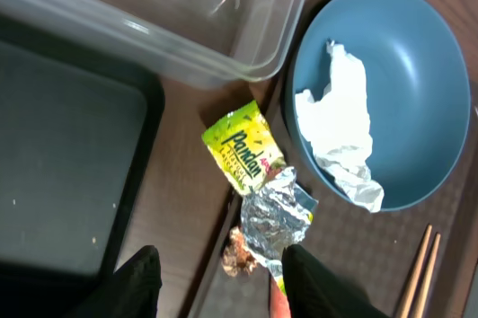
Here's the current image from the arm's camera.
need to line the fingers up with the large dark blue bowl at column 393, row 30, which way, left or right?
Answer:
Right, I think.
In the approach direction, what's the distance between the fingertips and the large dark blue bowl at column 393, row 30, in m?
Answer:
Roughly 0.251m.
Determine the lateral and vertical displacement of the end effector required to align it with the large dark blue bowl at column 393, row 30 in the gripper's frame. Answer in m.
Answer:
It's 0.174m to the right and 0.058m up in the gripper's frame.
